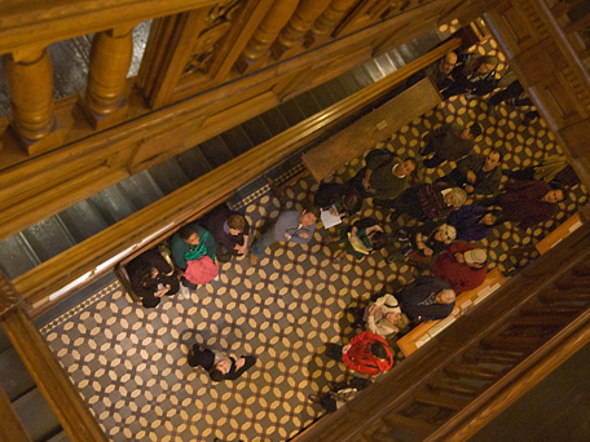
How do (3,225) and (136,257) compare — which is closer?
(3,225)

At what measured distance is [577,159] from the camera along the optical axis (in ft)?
16.8

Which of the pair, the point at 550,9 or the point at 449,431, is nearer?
the point at 449,431

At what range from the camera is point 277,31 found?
1.74 meters

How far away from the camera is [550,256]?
4933mm

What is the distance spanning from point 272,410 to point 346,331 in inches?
52.0

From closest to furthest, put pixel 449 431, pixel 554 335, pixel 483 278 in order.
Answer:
pixel 449 431, pixel 554 335, pixel 483 278

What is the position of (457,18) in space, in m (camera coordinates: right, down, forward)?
(1.96, -2.48, 5.71)

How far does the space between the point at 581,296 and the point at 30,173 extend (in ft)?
13.3

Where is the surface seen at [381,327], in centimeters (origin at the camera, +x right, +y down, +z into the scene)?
(100, 128, 512)

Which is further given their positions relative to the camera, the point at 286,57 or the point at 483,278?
the point at 483,278

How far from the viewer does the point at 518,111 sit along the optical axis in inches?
267

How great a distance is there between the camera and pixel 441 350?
13.7 feet

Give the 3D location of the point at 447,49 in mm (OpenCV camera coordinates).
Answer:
(1940, -2227, 6010)

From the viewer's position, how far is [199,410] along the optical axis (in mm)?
4456

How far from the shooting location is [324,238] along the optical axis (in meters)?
5.53

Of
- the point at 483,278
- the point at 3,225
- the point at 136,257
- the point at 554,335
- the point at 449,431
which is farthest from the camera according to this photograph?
the point at 483,278

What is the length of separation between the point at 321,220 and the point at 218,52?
3731mm

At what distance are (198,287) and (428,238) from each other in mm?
3034

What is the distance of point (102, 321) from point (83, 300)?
11.9 inches

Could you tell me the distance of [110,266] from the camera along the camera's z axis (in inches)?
160

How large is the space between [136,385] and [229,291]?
1474mm

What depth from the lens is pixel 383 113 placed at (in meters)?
5.09
